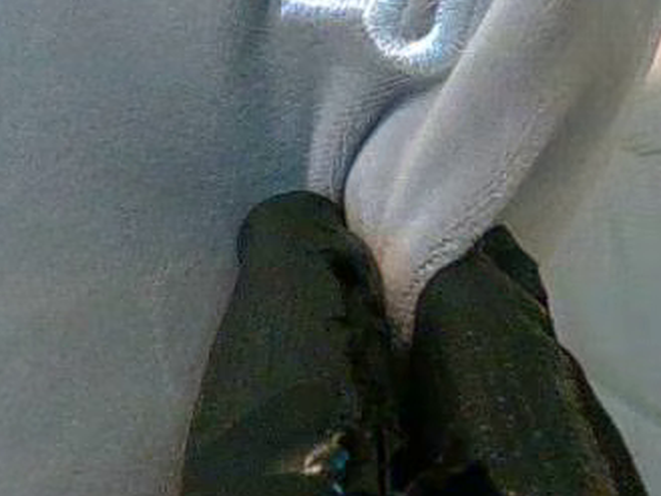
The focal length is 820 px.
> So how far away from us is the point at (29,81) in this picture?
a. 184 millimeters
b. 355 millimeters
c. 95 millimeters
c. 95 millimeters
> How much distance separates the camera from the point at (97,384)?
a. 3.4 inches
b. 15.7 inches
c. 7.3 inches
a. 3.4 inches
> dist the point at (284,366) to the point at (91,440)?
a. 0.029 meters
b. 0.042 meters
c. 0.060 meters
a. 0.029 meters
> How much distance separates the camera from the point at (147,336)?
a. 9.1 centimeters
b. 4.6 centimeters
a. 9.1 centimeters
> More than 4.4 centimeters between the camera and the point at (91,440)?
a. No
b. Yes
b. Yes
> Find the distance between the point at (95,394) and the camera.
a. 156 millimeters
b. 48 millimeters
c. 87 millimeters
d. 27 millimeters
c. 87 millimeters
